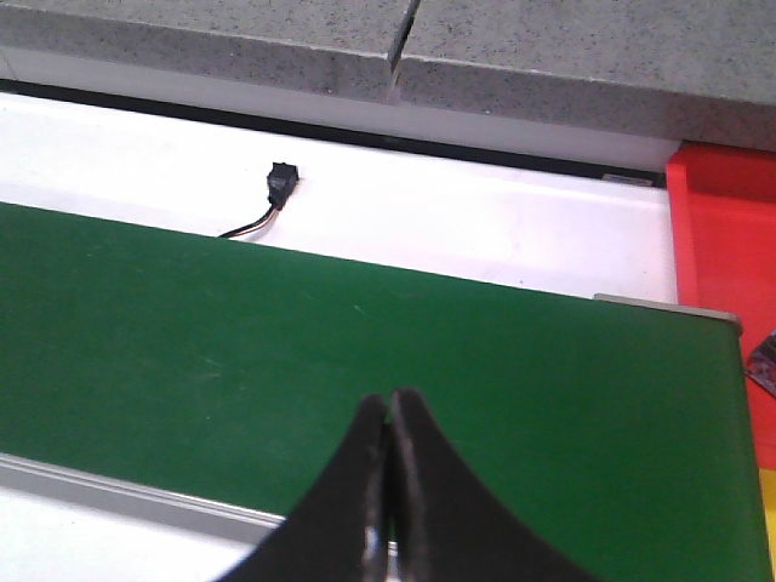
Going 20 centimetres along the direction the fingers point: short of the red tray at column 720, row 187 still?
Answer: Yep
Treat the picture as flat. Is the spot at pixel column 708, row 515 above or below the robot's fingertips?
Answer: Below
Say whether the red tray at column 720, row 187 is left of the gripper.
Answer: Nope
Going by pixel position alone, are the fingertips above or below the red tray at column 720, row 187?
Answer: Below
